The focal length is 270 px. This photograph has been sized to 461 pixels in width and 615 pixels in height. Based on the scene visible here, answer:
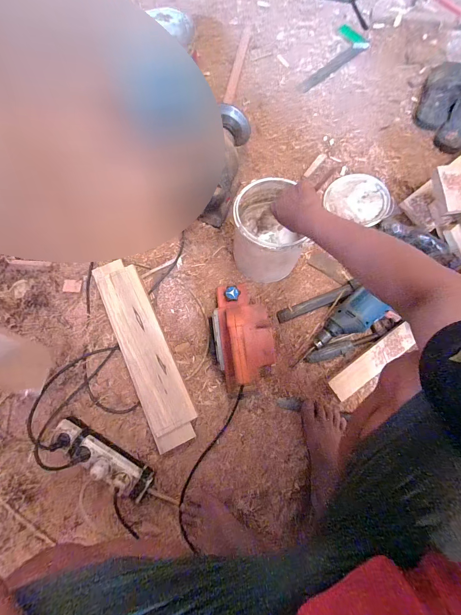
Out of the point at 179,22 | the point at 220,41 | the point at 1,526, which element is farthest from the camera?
the point at 220,41

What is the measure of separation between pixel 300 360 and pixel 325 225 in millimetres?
362

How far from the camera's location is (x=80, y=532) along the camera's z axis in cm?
60.7

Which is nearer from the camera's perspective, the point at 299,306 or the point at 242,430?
the point at 242,430

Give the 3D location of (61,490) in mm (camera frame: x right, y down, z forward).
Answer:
(-399, 433, 636)

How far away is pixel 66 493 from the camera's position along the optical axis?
2.080 ft

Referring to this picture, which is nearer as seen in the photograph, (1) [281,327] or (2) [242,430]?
(2) [242,430]

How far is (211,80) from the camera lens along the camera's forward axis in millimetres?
963

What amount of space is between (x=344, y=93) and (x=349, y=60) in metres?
0.155

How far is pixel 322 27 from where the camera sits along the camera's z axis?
1.031m

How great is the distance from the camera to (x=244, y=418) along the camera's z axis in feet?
2.084

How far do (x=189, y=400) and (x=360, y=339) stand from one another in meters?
0.448

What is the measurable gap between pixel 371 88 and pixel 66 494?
4.973ft

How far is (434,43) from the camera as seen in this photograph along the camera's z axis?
100.0cm

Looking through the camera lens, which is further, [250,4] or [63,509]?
[250,4]

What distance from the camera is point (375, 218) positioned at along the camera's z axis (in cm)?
77.8

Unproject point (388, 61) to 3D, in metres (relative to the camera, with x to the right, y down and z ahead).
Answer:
(0.570, -0.891, 0.972)

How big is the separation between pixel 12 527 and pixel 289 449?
655mm

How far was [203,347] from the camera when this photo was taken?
68.4 centimetres

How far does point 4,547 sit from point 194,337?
62.4 centimetres

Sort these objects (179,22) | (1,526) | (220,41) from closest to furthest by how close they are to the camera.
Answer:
1. (1,526)
2. (179,22)
3. (220,41)

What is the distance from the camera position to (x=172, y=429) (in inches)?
23.59

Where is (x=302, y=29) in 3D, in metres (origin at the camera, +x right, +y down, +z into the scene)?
(0.276, -1.071, 1.036)
